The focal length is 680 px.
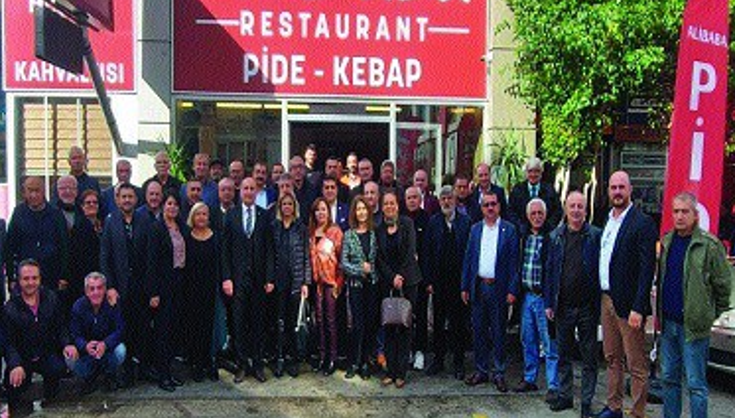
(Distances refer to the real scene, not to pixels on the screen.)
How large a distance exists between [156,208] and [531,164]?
153 inches

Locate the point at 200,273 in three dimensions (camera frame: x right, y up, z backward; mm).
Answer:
(-1548, -593, -6223)

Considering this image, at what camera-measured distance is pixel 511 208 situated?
7664mm

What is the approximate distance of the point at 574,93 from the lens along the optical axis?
867cm

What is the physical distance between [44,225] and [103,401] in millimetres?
1710

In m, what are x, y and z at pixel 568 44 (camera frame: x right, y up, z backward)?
(2.44, 1.99, -8.38)

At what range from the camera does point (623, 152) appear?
40.5 feet

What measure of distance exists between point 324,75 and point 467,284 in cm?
523

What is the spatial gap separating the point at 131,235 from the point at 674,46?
22.0ft

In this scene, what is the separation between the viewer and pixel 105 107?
358 inches

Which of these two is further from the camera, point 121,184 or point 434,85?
point 434,85

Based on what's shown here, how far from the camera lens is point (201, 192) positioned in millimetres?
7391

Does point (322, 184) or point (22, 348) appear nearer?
point (22, 348)

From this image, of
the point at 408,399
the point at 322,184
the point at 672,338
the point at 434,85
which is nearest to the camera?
the point at 672,338

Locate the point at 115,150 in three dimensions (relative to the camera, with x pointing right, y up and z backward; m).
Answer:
(-3.78, 0.86, -10.12)

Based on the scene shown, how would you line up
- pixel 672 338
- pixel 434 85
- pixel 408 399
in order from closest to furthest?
1. pixel 672 338
2. pixel 408 399
3. pixel 434 85

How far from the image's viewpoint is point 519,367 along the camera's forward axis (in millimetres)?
7059

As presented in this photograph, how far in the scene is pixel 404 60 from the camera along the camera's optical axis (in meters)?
10.7

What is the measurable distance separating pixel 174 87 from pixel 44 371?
5.63 meters

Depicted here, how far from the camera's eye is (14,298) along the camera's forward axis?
5.52 m

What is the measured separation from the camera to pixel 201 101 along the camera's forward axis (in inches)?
410

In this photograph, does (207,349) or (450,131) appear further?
(450,131)

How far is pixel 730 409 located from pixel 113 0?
8.97 metres
